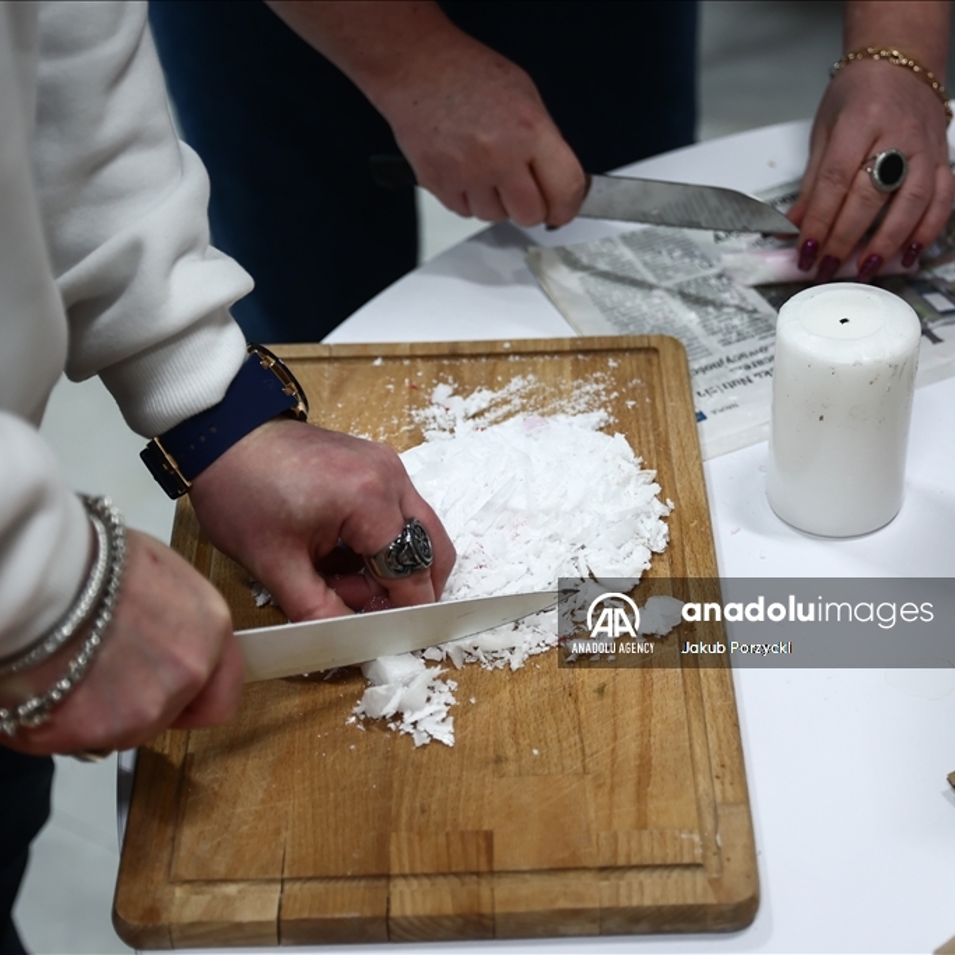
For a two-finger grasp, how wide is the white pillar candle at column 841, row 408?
0.062m
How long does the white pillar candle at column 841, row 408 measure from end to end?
0.116m
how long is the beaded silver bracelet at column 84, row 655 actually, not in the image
0.091m
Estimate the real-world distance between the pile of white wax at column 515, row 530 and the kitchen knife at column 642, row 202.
0.252m
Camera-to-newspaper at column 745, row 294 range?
1.085m
